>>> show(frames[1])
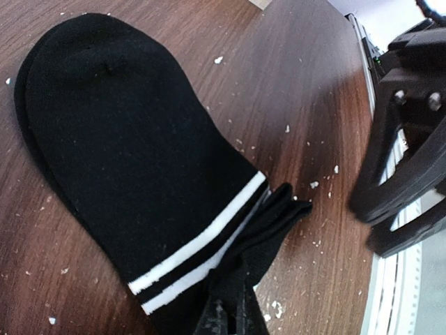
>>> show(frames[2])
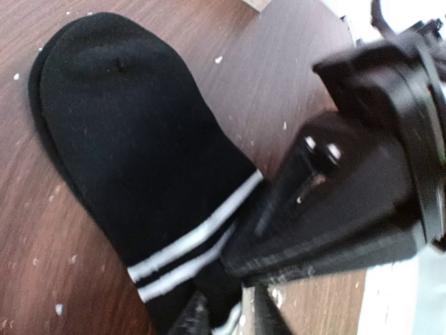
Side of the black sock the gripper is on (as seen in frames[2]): right
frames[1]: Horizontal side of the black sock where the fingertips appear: right
